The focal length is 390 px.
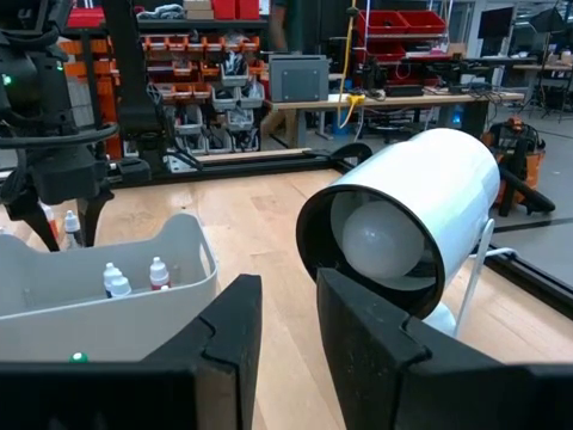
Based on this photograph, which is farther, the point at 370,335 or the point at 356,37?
the point at 356,37

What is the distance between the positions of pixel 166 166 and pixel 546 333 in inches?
23.41

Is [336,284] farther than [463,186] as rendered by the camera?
No

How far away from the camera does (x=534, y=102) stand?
3895mm

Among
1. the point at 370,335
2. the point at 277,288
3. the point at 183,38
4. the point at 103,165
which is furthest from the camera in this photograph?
the point at 183,38

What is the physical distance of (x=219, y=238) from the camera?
1.708 ft

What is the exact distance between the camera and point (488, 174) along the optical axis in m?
0.293

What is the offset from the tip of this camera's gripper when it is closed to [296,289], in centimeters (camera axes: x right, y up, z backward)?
(0.9, -6.1, -30.7)

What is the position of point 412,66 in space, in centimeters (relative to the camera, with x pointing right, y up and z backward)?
(87.3, 104.3, -278.8)

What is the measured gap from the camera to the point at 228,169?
2.339ft

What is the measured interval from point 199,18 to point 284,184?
134.9 cm

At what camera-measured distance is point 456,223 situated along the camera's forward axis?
245 millimetres

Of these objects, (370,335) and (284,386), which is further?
(284,386)

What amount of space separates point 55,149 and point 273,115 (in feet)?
5.997

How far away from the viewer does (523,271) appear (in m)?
0.412

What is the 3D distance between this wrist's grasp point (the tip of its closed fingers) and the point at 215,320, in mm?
41

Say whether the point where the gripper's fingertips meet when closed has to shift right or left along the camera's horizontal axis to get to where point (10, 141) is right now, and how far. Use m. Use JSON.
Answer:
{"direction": "left", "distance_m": 0.203}

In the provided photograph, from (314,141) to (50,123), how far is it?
97.57 inches

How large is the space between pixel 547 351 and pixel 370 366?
0.348 meters

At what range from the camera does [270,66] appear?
1.802m

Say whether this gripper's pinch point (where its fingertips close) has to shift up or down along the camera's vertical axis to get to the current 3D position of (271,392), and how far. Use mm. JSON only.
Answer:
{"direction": "down", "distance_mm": 115}

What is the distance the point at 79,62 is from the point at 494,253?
6.937ft

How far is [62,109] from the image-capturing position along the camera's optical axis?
0.327 metres

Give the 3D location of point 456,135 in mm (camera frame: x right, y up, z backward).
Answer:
(127, 60, -302)

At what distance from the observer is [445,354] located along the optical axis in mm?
63

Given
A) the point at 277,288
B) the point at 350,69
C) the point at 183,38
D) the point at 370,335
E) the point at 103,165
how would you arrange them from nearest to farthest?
1. the point at 370,335
2. the point at 103,165
3. the point at 277,288
4. the point at 183,38
5. the point at 350,69

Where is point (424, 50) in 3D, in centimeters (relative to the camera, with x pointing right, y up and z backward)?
(102.7, 123.6, -299.6)
